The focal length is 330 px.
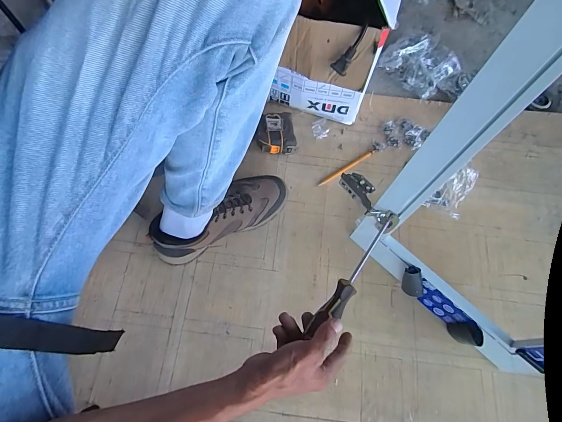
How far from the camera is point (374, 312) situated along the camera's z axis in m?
0.576

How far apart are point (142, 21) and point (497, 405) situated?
69.8 centimetres

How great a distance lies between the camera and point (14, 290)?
10.37 inches

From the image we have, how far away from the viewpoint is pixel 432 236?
627mm

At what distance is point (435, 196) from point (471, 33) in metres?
0.492

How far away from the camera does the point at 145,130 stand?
281 mm

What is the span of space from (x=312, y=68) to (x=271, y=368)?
1.531 ft

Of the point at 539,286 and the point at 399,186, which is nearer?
the point at 399,186

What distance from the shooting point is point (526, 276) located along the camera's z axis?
0.605 metres

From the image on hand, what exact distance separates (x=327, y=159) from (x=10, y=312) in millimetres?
558

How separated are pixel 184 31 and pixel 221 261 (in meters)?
0.420

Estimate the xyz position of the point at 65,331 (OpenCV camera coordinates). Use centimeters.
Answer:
(-19.6, 10.9, 29.8)

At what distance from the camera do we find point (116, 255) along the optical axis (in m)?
0.592

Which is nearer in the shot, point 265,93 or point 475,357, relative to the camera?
point 265,93

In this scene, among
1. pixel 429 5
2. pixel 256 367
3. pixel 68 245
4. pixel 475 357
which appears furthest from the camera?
pixel 429 5

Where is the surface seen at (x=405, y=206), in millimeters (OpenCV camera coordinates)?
(174, -6, 457)

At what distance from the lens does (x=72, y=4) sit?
243mm

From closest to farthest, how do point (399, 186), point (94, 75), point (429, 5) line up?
point (94, 75) < point (399, 186) < point (429, 5)

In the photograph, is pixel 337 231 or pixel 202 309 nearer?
pixel 202 309

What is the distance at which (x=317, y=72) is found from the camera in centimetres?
56.3

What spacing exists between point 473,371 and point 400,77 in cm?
61.4

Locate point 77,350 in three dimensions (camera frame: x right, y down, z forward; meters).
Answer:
(-0.190, 0.131, 0.308)

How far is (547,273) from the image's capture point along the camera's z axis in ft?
1.978
